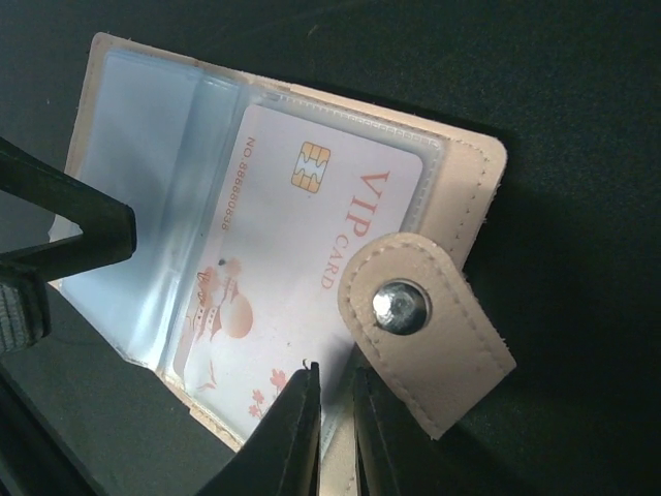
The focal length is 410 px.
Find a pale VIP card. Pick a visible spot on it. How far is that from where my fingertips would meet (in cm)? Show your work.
Where the fingertips would meet: pixel (338, 390), depth: about 9.6 cm
Pale VIP card: pixel (311, 191), depth: about 10.4 cm
Forward = object depth - fingertip depth = 10.4 - 9.6 = 0.8 cm
Right of the fingertips: about -0.7 cm
Down from the fingertips: about -4.8 cm
Straight-line distance = sqrt(forward^2 + right^2 + down^2) = sqrt(0.8^2 + (-0.7)^2 + (-4.8)^2) = 4.9 cm
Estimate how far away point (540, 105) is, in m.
0.081
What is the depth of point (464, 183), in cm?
8.6
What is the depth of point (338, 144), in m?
0.100
